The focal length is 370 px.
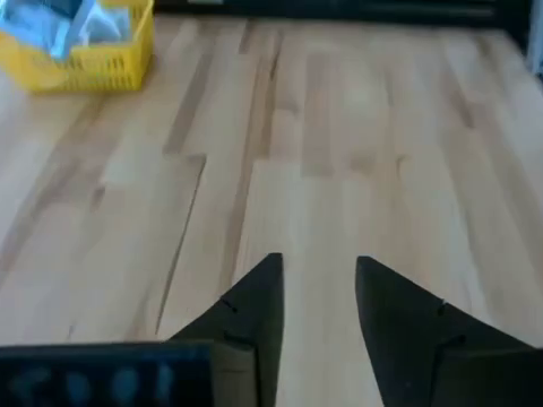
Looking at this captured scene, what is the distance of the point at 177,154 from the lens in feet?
1.134

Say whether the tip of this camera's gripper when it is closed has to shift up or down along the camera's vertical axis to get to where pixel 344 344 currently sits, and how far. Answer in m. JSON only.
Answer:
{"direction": "down", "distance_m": 0.070}

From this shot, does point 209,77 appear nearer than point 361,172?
No

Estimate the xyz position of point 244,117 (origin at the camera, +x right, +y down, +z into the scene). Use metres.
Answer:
(-0.027, -0.089, 0.380)

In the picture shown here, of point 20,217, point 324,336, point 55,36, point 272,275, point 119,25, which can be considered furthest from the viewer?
point 119,25

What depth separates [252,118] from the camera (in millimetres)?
378

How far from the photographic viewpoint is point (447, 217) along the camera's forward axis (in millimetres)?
293

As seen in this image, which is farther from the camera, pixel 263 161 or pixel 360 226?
pixel 263 161

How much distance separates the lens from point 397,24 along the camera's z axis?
1.652 feet

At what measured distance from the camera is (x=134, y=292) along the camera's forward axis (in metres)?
0.259

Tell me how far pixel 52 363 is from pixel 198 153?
12.58 inches

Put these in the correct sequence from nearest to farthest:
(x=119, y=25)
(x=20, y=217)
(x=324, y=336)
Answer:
1. (x=324, y=336)
2. (x=20, y=217)
3. (x=119, y=25)

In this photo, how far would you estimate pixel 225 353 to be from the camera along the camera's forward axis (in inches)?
1.79

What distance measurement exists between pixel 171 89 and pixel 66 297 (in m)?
0.248

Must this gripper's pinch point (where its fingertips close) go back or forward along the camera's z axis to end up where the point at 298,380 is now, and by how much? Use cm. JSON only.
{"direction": "forward", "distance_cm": 11.0}

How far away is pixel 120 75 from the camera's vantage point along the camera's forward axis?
0.393 metres

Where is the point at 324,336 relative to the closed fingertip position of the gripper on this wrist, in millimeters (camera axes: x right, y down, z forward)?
(19, 66, 127)

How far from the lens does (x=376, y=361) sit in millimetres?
86

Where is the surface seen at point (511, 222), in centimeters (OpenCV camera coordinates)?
(19.7, 1.5, 28.9)

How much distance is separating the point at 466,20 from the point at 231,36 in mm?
326

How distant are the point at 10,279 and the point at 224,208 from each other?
0.524ft

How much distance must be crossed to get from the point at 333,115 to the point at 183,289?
0.231 meters

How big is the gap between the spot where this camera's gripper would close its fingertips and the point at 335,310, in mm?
150

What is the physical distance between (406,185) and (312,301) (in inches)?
5.44

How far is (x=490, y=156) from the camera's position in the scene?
1.107 ft

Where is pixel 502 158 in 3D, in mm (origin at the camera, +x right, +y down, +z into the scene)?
(219, -42, 335)

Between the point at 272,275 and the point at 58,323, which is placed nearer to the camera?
the point at 272,275
